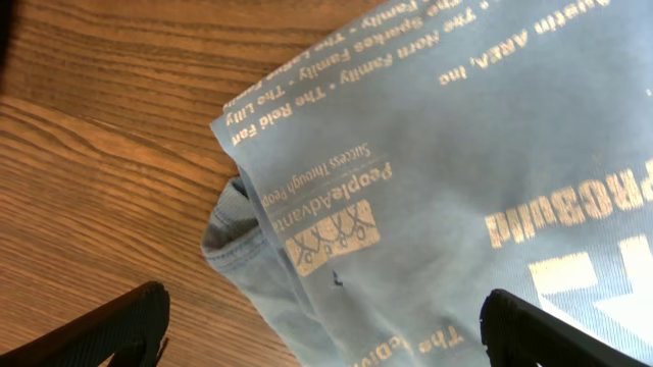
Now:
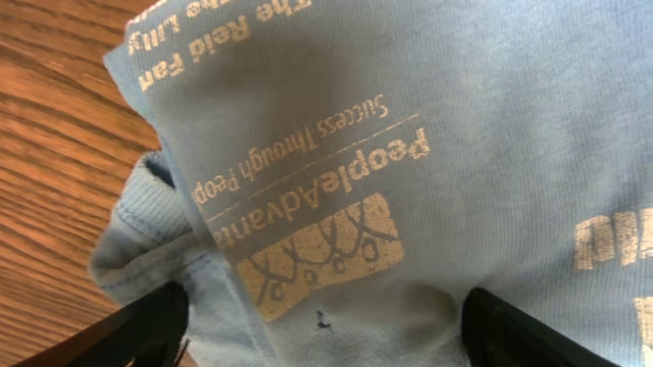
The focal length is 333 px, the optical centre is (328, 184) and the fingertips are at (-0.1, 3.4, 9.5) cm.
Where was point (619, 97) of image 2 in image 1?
[503, 142]
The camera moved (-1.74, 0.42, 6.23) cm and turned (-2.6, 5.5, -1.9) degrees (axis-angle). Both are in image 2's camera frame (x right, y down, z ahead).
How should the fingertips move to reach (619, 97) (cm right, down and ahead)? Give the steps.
Same point in image 1: (503, 142)
Lens distortion: small
With the camera's turn undone = (503, 142) rotated by (2.6, -5.5, 1.9) degrees = (466, 134)
Parallax in x = 466 - 619 = -153 px
Pixels from centre = 466 - 328 = 138 px
Depth = (focal length · move right - pixels from centre · move ahead) / parallax = (333 · (-1.74) - 138 · 6.23) / (-153) = (-579.42 - 859.74) / (-153) = -1439.16 / (-153) = 9.4 cm
Right of the camera ≈ 8.4 cm
Down from the camera ≈ -2.5 cm
Offset = (right, down, depth) - fingertips = (8.4, -2.5, 9.4) - (-0.1, 3.4, 9.5) = (8.5, -5.9, -0.1) cm
Would the fingertips close on that exact spot? no
